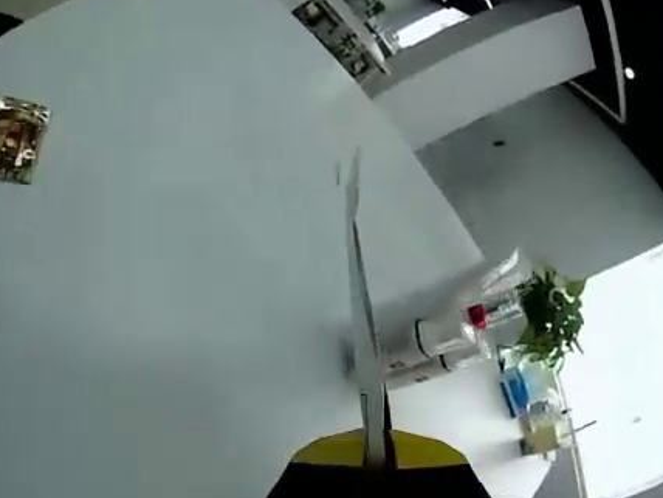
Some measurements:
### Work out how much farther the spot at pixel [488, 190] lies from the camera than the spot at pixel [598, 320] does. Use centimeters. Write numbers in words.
one hundred one centimetres

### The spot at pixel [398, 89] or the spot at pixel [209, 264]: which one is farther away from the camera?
the spot at pixel [398, 89]

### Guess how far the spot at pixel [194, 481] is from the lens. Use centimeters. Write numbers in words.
thirteen centimetres

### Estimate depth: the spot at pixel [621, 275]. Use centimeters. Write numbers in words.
one hundred seventy-five centimetres

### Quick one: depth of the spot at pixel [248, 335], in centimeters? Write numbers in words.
twenty-two centimetres

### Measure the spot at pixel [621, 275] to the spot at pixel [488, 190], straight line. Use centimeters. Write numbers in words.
one hundred forty-six centimetres

